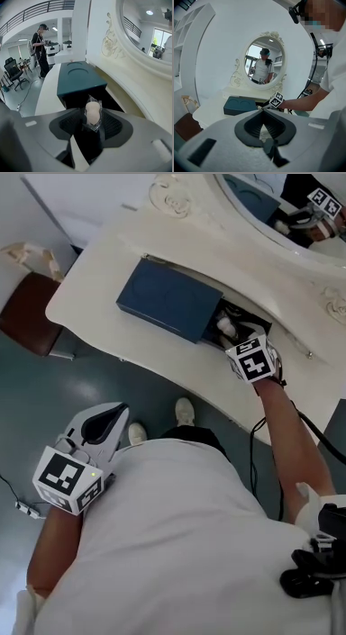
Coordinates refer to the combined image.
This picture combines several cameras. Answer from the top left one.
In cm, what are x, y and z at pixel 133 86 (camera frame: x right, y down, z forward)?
(14.5, 0.1, 12.7)

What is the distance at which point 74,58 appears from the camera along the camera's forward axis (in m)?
0.942

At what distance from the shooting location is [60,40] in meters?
1.835

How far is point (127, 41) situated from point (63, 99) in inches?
13.63

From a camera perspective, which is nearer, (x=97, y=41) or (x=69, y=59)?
(x=97, y=41)

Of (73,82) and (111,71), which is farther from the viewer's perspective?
(111,71)

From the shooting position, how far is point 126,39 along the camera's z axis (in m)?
0.153

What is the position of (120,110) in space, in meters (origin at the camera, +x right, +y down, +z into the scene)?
(0.094, 0.069, 0.120)

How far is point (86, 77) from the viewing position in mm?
185

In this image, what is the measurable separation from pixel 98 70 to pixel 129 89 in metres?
0.167

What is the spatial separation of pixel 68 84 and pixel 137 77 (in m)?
0.256

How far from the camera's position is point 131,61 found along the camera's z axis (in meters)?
0.168

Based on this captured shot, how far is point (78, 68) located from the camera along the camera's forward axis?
24.0 centimetres

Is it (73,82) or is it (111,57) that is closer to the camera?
(73,82)

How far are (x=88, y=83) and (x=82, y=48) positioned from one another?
96.9 centimetres

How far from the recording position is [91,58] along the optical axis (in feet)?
1.056

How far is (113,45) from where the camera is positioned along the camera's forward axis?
0.233 m
